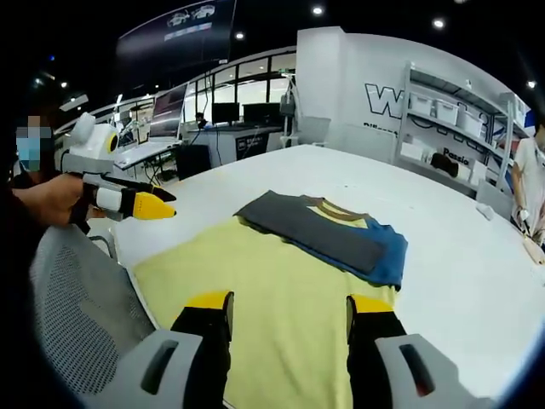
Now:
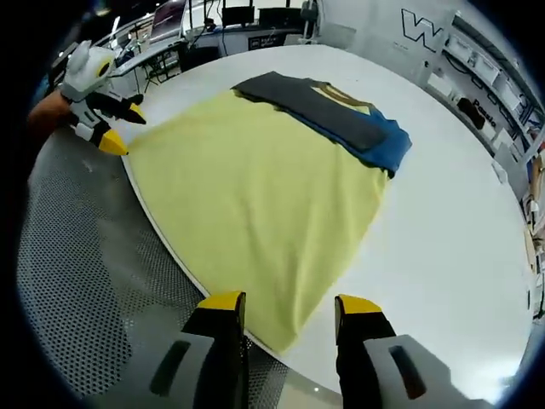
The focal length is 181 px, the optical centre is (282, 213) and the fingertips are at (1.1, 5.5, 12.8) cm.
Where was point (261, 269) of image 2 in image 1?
[304, 401]
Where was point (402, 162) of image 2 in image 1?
[404, 268]
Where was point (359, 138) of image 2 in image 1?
[364, 259]
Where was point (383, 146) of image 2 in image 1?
[385, 259]
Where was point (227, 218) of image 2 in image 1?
[262, 361]
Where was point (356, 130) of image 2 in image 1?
[359, 252]
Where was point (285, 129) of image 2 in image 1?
[296, 265]
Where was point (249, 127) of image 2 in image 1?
[262, 265]
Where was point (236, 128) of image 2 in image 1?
[249, 266]
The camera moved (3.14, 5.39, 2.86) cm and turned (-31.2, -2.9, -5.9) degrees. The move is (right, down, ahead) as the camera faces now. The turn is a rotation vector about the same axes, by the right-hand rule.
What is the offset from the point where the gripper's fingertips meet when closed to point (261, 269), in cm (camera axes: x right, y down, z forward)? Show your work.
In image 1: (304, 401)
Lens distortion: noticeable, but triangulation still works here
Corrected for the turn = (304, 401) rotated by (31.2, 2.9, 5.9) degrees = (296, 263)
Shift in x = 296 - 261 = 35 px
Pixels from centre = 296 - 282 = 14 px
Depth = (focal length × move right - pixels from centre × move ahead) / shift = (181 × 3.14 - 14 × 2.86) / 35 = (568.34 - 40.04) / 35 = 528.3 / 35 = 15.1 cm
Right of the camera ≈ -1.8 cm
Down from the camera ≈ 4.9 cm
Offset = (right, down, depth) - fingertips = (-1.8, 4.9, 15.1) - (1.1, 5.5, 12.8) = (-2.9, -0.6, 2.3) cm
Between the fingers? no
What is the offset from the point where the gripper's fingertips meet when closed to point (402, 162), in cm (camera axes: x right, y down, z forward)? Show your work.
In image 1: (404, 268)
Lens distortion: too large to triangulate
Depth by eye ≈ 23.5 cm
Right of the camera ≈ 19.3 cm
Down from the camera ≈ -8.2 cm
Offset = (right, down, depth) - fingertips = (19.3, -8.2, 23.5) - (1.1, 5.5, 12.8) = (18.2, -13.7, 10.7) cm
Between the fingers? no
